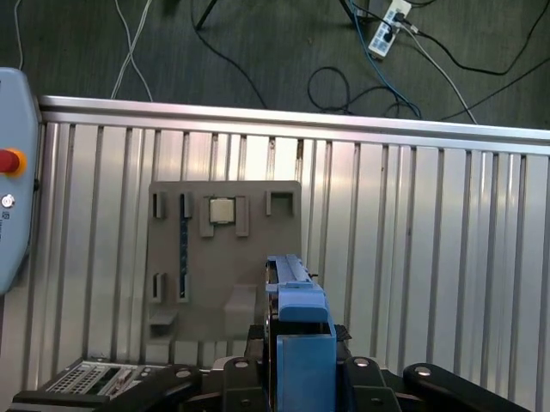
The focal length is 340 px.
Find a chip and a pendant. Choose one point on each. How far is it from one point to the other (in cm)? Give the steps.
Chip: pixel (222, 209), depth ≈ 45.6 cm
Pendant: pixel (13, 172), depth ≈ 43.1 cm
Difference in the image plane ≈ 26.9 cm
Depth difference = 45.6 − 43.1 = 2.5 cm
Total distance = √(difference in the image plane² + depth difference²) = √(26.9² + 2.5²) = 27.0 cm
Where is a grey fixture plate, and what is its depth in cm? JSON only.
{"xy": [223, 257], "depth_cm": 46.3}
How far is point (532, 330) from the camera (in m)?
0.477
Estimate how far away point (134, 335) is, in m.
0.467
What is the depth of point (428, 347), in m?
0.474
